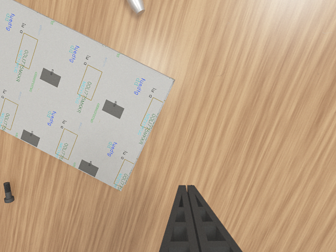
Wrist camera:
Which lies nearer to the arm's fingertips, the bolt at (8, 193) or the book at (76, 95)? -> the book
